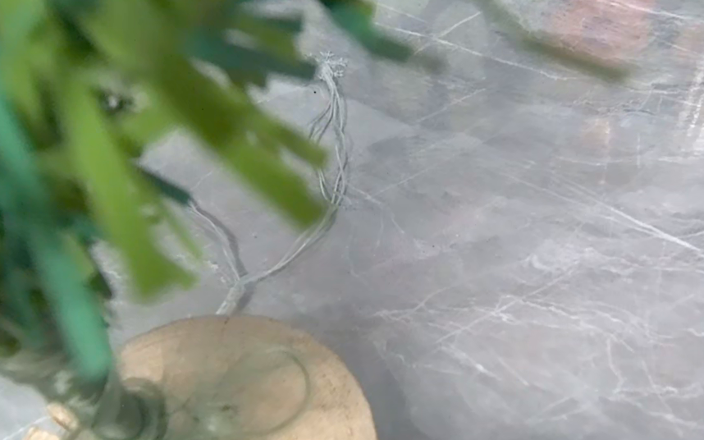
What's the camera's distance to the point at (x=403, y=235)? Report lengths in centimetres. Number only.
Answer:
24.9
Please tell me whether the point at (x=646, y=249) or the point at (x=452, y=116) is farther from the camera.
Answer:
point at (x=452, y=116)
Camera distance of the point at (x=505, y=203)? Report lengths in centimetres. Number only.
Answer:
25.8
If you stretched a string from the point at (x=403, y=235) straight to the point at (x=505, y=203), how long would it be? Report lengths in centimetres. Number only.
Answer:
5.1
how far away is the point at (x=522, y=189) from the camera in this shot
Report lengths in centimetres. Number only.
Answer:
26.3
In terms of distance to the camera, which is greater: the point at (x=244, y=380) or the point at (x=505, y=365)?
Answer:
point at (x=505, y=365)
